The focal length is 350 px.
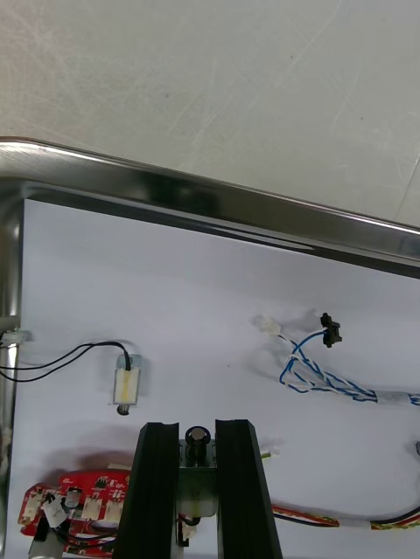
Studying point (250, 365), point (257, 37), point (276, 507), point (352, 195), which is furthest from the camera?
point (276, 507)

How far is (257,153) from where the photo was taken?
13.7 centimetres

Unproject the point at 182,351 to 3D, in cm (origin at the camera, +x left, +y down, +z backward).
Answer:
(0.9, 3.8, -16.1)

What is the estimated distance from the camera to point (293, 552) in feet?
0.729

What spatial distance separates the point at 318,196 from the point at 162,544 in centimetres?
13.0

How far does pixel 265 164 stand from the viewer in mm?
139

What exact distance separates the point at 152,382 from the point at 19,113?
12.6 cm

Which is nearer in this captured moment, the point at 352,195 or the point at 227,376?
the point at 352,195

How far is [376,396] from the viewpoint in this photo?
0.603ft

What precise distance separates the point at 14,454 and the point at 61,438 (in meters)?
0.025

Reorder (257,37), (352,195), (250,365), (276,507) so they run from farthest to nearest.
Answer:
(276,507) > (250,365) > (352,195) > (257,37)

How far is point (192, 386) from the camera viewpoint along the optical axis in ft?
0.555

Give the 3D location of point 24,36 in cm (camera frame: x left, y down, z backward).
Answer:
(6.0, -8.0, -11.6)

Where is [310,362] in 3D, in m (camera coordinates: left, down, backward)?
(-0.054, 0.046, -0.171)

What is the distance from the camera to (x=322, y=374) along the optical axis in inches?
6.83

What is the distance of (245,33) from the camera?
123 mm

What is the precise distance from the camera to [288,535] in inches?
8.49

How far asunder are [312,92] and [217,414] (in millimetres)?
154

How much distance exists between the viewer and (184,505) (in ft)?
0.301

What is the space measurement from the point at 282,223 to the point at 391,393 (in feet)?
0.430

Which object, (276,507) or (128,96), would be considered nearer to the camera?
(128,96)

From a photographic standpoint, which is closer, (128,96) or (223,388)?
(128,96)

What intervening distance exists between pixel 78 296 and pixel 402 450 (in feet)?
0.664
